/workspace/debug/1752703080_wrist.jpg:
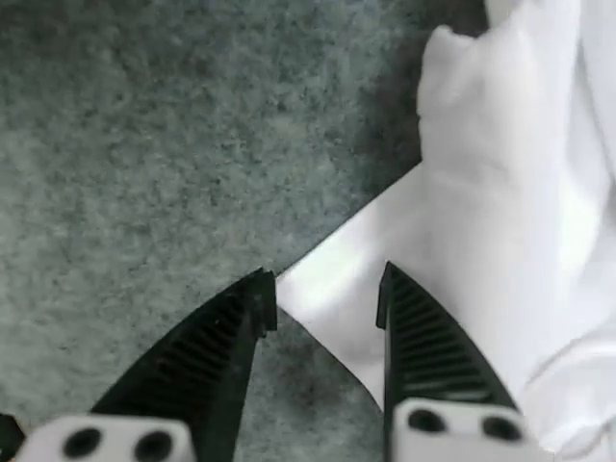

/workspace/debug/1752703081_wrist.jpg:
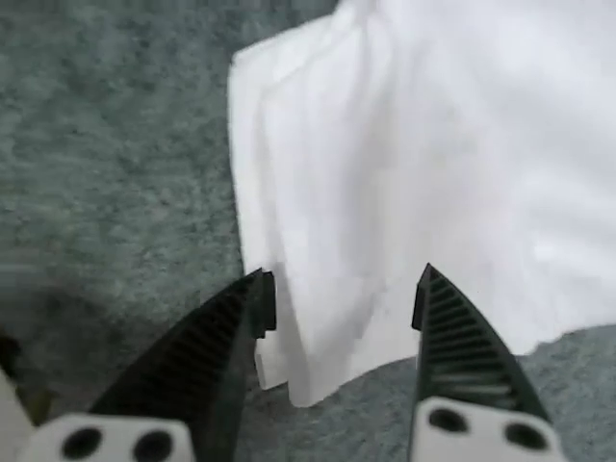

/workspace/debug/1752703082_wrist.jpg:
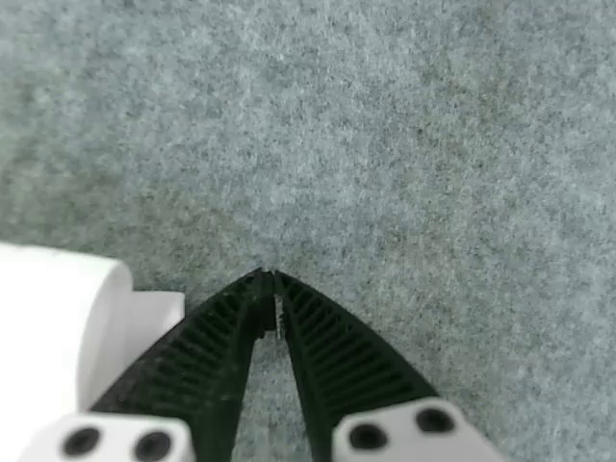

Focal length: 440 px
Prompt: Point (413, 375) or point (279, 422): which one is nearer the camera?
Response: point (413, 375)

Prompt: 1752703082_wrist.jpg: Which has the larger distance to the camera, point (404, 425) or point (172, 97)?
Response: point (172, 97)

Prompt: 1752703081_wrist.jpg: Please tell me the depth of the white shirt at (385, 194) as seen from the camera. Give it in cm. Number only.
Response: 14.4

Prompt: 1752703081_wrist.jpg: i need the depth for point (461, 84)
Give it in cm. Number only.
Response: 13.5

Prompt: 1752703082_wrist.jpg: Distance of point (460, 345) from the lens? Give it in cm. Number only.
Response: 15.0

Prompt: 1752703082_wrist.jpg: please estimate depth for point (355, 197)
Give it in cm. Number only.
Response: 13.8

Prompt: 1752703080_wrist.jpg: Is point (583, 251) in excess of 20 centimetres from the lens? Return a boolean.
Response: False

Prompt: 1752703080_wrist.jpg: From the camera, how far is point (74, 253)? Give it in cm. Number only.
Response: 12.3

